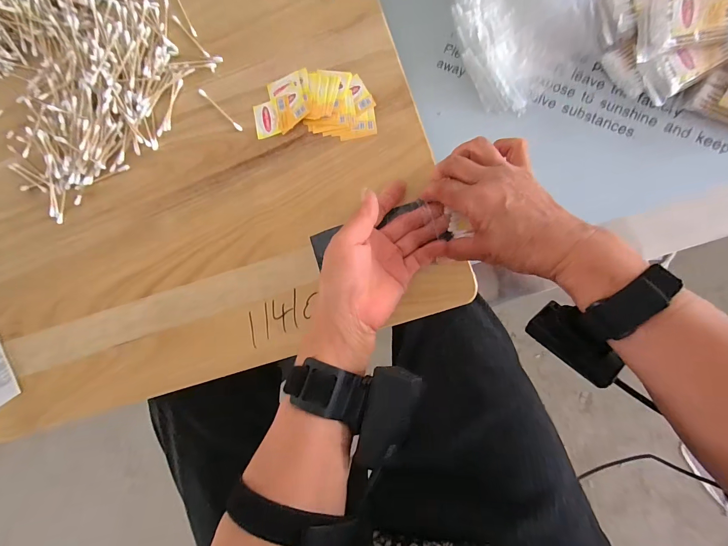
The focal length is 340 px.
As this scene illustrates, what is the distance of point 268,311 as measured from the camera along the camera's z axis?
0.358 metres

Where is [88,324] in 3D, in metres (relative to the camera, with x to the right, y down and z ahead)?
(-0.319, 0.060, 0.397)

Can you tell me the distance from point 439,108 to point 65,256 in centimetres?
46.7

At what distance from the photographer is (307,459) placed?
0.233 meters

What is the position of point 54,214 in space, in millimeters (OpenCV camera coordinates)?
(-362, -69, 400)

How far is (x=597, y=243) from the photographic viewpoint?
0.240m

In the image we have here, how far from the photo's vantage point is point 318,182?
1.185 ft

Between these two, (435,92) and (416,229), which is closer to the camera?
(416,229)

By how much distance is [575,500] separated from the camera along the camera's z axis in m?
0.311

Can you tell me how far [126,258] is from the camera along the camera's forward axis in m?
0.385

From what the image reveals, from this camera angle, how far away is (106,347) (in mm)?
383

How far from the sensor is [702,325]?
0.674ft

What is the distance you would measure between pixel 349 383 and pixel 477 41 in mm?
371

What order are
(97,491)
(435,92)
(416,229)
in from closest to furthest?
(416,229) < (435,92) < (97,491)

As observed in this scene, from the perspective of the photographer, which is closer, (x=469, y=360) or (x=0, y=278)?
(x=469, y=360)

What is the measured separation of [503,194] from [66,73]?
49.8 centimetres

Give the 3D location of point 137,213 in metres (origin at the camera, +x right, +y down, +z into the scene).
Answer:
(-0.260, -0.069, 0.393)

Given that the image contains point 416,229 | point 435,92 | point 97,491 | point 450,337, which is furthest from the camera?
point 97,491

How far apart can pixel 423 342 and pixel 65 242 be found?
43.1 cm

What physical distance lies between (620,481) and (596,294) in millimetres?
803

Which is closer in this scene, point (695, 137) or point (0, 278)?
point (695, 137)

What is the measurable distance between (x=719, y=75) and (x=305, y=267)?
45.0cm

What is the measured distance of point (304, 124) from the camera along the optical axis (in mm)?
365
